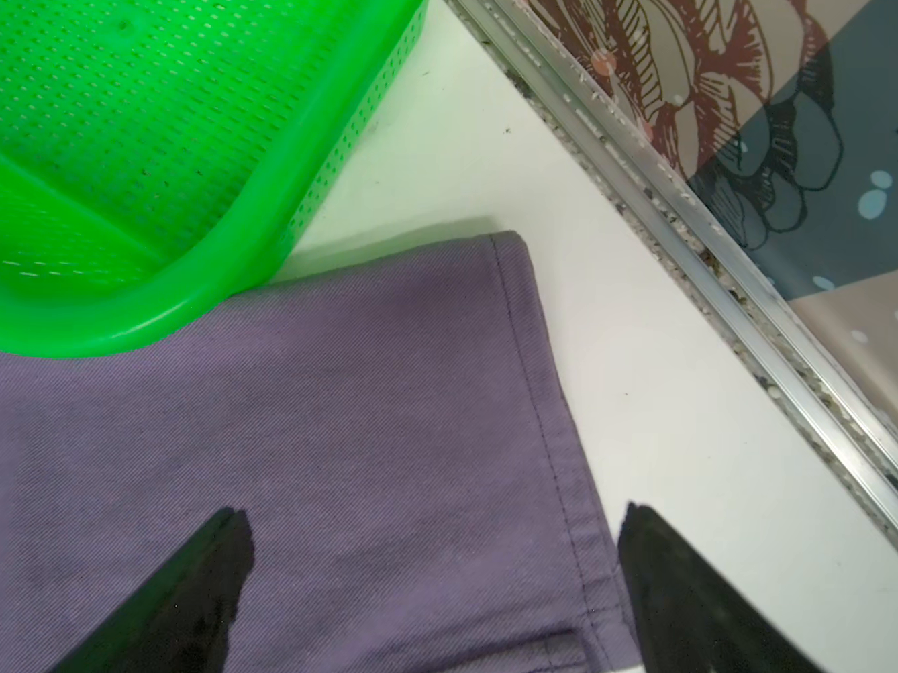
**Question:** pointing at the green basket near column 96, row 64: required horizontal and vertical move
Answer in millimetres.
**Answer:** 195 millimeters left and 73 millimeters up

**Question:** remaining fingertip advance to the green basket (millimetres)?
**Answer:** About 214 millimeters

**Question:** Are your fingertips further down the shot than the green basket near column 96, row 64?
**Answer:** Yes

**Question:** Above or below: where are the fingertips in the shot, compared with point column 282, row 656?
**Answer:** Above

